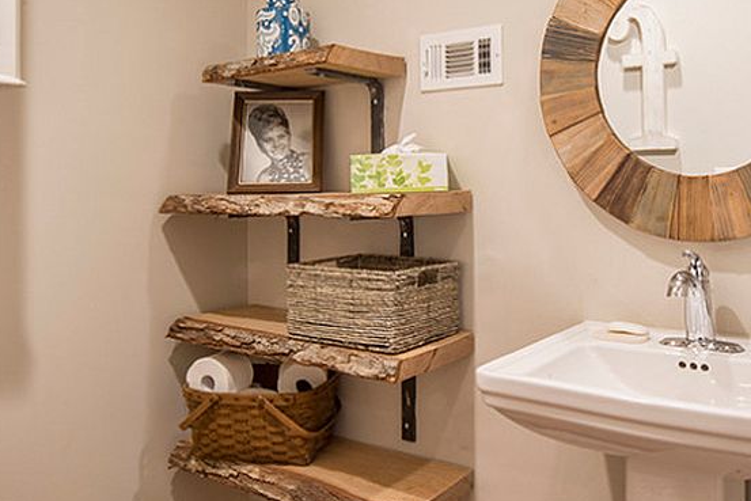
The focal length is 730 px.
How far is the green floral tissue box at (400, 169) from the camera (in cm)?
181.9
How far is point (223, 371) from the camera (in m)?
2.031
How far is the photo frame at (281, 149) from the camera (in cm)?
218.2
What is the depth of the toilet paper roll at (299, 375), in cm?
203.1
